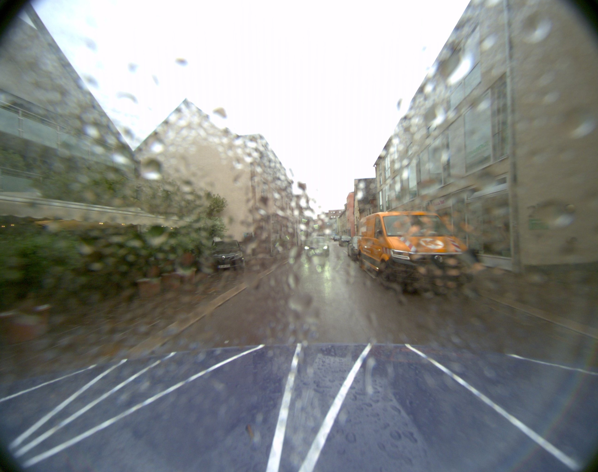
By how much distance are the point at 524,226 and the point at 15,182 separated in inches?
752

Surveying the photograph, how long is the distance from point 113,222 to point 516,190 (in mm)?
10887

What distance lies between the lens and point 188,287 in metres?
6.93

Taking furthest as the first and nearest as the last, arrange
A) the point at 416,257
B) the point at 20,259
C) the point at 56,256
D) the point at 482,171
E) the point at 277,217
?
the point at 277,217, the point at 482,171, the point at 416,257, the point at 56,256, the point at 20,259

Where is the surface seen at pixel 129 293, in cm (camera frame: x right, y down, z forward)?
(-539, 175, 663)

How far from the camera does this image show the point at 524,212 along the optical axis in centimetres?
612

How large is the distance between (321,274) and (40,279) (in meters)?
7.56

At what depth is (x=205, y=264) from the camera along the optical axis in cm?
772

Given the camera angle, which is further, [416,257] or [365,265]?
[365,265]

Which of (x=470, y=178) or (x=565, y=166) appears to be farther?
(x=470, y=178)

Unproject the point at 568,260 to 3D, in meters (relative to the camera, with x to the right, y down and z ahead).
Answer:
(7.64, 0.62, 5.97)

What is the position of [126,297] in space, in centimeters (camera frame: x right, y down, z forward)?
(-521, 176, 628)

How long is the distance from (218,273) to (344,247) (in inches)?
794

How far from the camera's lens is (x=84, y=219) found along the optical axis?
14.2 feet

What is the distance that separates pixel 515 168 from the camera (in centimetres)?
621

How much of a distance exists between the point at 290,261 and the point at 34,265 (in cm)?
1055

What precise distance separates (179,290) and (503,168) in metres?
11.1

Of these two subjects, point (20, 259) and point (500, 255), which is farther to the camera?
point (500, 255)

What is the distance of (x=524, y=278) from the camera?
20.2 feet

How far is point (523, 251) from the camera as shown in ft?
20.3

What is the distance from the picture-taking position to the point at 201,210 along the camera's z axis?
12550 mm

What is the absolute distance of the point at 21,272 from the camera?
3136 mm

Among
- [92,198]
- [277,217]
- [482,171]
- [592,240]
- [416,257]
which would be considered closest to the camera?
[416,257]
